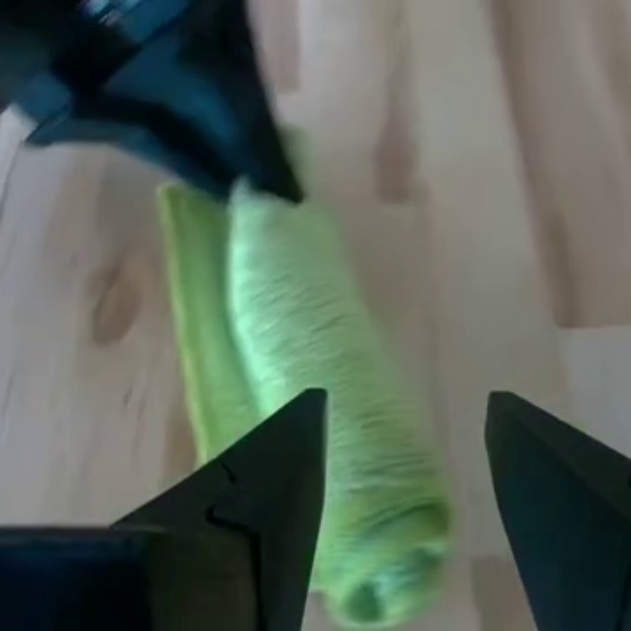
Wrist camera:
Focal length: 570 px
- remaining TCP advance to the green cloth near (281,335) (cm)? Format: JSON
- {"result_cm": 5.5}
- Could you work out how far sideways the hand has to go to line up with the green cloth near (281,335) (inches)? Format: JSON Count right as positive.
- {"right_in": -1.4}
